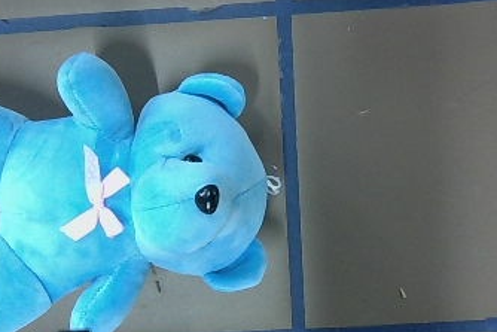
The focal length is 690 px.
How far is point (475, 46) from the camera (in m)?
0.46
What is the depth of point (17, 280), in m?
0.43
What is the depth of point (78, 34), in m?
0.47
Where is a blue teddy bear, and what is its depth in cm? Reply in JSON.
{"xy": [101, 200], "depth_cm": 42.4}
